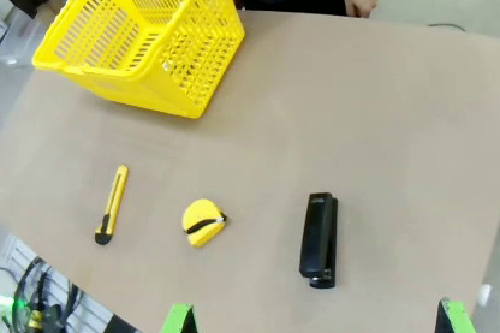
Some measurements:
### Please estimate the real-world length of the stapler at (319, 237), taking its longest visible dimension.
0.120 metres.

### How wide is the stapler at (319, 237) where the fingers would close on it?
0.041 metres.

### Tell me how far into the scene the stapler at (319, 237) sits, measured from the camera.
0.527 metres.

